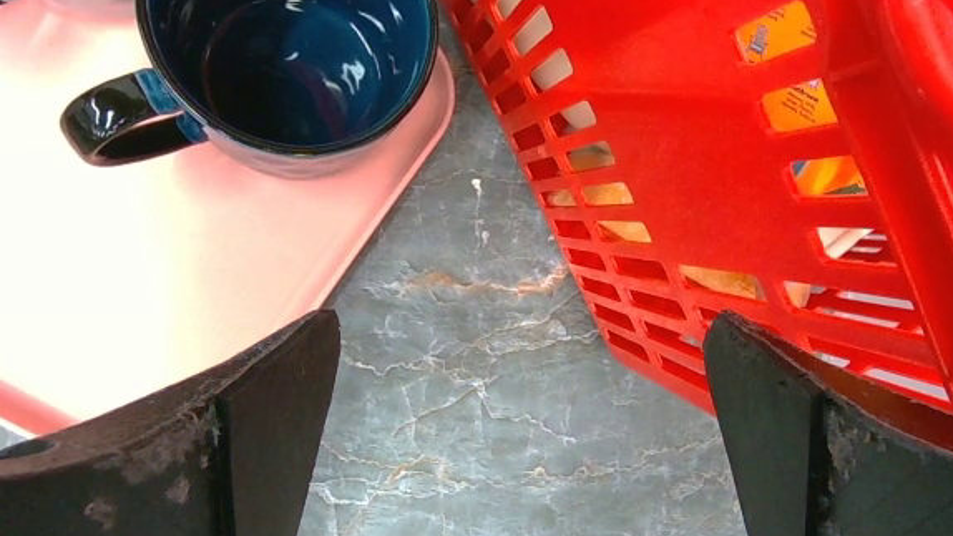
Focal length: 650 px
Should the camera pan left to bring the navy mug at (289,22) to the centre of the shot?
yes
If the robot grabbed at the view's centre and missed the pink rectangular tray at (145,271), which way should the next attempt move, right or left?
left
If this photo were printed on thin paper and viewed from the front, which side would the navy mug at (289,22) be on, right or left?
left
